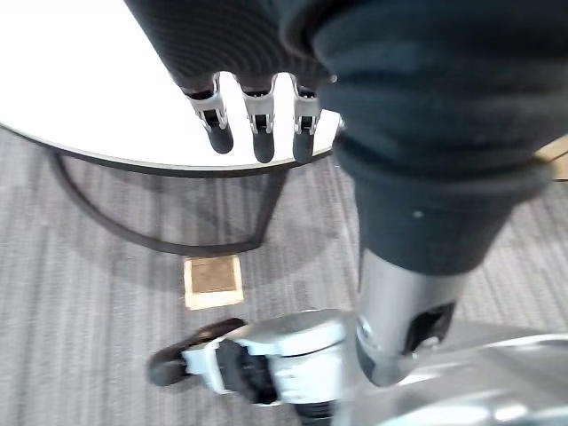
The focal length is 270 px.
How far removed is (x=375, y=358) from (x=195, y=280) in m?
0.56

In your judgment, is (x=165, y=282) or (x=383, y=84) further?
(x=165, y=282)

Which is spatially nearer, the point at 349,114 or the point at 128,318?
the point at 349,114

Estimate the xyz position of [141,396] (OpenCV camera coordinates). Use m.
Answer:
(-0.286, 0.334, 0.512)

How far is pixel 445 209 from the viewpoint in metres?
0.06

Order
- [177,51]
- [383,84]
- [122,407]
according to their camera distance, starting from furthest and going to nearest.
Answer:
[122,407] > [177,51] > [383,84]

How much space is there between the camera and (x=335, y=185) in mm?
769

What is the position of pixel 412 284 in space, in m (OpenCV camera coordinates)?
(0.038, 0.020, 0.084)

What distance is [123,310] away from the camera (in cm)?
56.2

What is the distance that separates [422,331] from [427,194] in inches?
2.54

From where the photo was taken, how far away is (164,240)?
2.068 feet

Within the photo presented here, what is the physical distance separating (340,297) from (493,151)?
2.071ft

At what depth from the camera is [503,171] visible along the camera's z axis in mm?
58

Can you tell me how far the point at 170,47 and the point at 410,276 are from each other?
0.308 feet

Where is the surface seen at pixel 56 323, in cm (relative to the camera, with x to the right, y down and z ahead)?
(-46.6, 20.3, 53.0)

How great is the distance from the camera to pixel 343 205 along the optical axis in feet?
2.46

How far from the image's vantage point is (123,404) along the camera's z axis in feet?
1.64

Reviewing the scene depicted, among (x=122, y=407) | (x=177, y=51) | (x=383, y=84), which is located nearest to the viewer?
(x=383, y=84)

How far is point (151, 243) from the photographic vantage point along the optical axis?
0.62 metres

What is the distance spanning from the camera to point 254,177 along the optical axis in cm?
73.3

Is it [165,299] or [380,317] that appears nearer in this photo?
[380,317]

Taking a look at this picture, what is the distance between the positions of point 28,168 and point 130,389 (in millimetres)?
564

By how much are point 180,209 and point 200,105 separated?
0.58 metres
